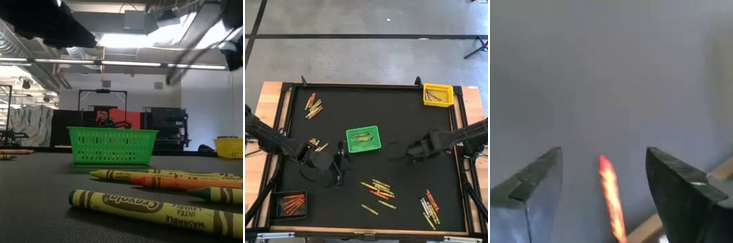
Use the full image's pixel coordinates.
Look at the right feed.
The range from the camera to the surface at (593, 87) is 187 mm.
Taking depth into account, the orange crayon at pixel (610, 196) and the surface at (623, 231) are 48 mm apart.
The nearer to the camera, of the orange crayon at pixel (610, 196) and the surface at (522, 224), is the surface at (522, 224).
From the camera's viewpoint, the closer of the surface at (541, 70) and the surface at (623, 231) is the surface at (541, 70).
